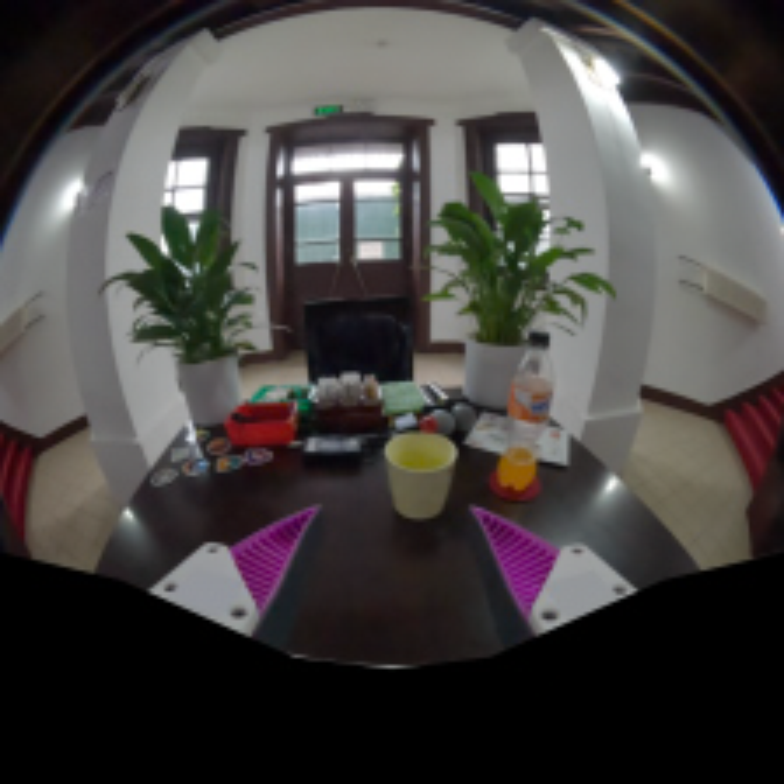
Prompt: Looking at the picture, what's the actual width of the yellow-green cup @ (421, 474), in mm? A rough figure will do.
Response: 66 millimetres

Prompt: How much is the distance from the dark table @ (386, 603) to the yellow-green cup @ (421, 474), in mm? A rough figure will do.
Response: 134 millimetres

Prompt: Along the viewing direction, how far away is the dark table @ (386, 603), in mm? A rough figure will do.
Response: 225 millimetres

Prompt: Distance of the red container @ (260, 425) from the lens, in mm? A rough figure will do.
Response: 471 millimetres

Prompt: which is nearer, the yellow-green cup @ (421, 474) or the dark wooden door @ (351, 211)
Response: The yellow-green cup

